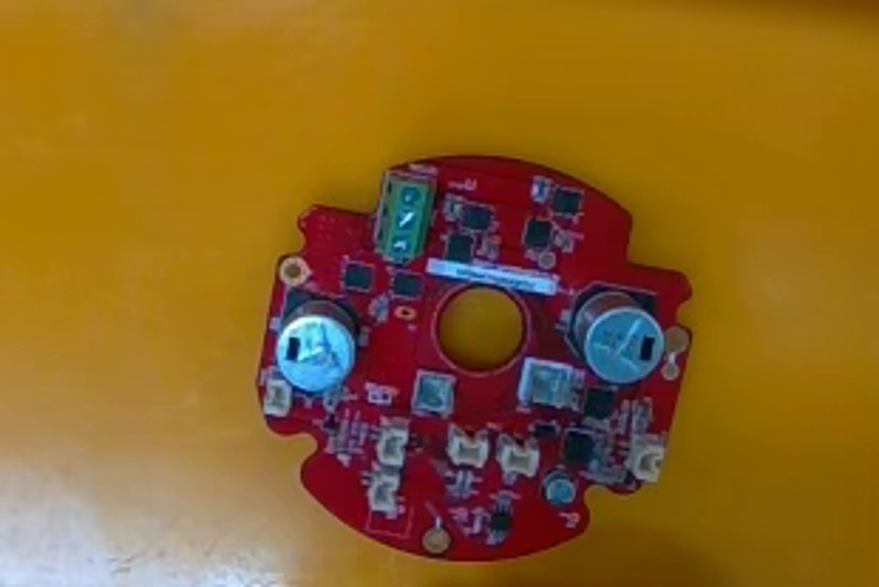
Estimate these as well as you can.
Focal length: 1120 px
The red circuit board @ (x=404, y=446): how wide? [metres]
=> Approximately 0.091 m.
Estimate depth: the red circuit board @ (x=404, y=446). [metres]
=> Approximately 0.246 m.
